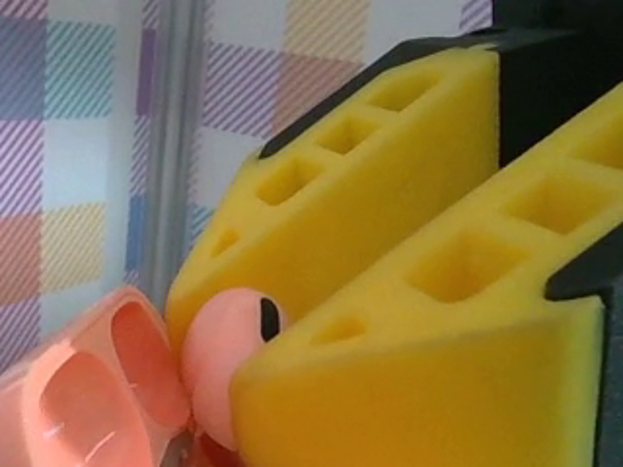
### Can you tell me which is farther away, the spot at pixel x=565, y=425 or the spot at pixel x=476, y=168? Use a full sentence.
Of the spot at pixel x=565, y=425 and the spot at pixel x=476, y=168, the one farther from the camera is the spot at pixel x=476, y=168.

### What depth would a depth sensor at the camera report for the spot at pixel x=384, y=446? (Unit: inches) Use a full sentence.
The camera is separated from the spot at pixel x=384, y=446 by 3.1in.

### depth of the spot at pixel x=187, y=327
(Unit: inches) Use a full sentence.
From where the picture was taken, the spot at pixel x=187, y=327 is about 3.9in away.

### depth from camera for the spot at pixel x=96, y=228
(Unit: inches) Use a full sentence.
In this image, the depth of the spot at pixel x=96, y=228 is roughly 31.7in.

### What depth does the camera see the spot at pixel x=141, y=201 at? (Unit: inches) Use a full sentence.
The estimated depth of the spot at pixel x=141, y=201 from the camera is 33.9in.

### Can you tell how far the spot at pixel x=450, y=312 is from the camera? (Unit: inches) Use a full sentence.
Relative to the camera, the spot at pixel x=450, y=312 sits at a depth of 3.0in.

